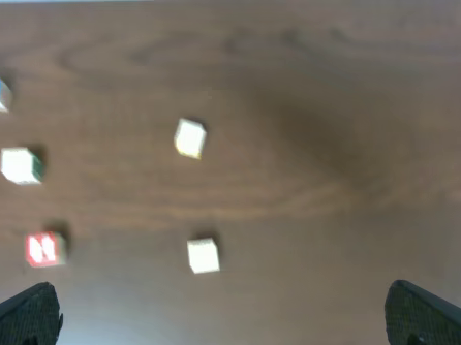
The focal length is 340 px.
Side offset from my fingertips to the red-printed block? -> Left 19.4 cm
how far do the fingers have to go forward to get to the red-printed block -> 24.3 cm
